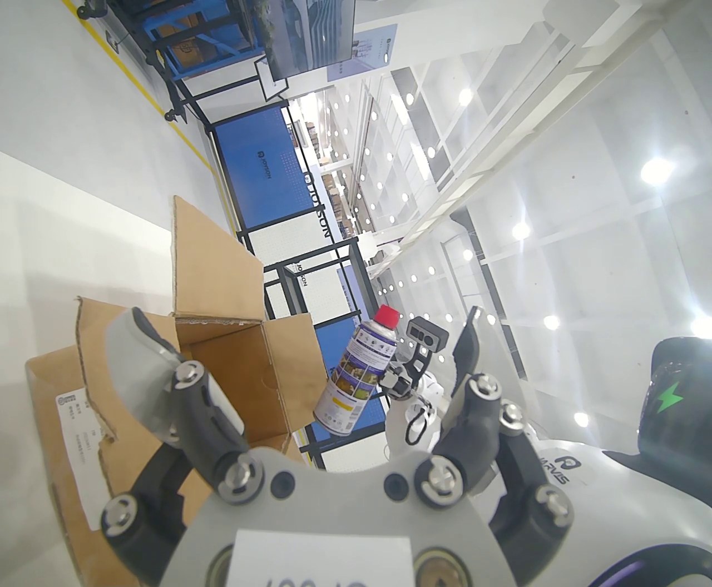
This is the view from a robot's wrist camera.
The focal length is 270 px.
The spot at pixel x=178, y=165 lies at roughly 7.8 feet from the camera.
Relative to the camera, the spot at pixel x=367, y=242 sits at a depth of 20.0 feet.
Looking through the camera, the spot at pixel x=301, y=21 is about 6.6 feet away.
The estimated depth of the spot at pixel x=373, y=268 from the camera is 21.7 feet.
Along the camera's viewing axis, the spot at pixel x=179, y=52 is 7.9 feet out.
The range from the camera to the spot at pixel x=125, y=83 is 5.8 feet.
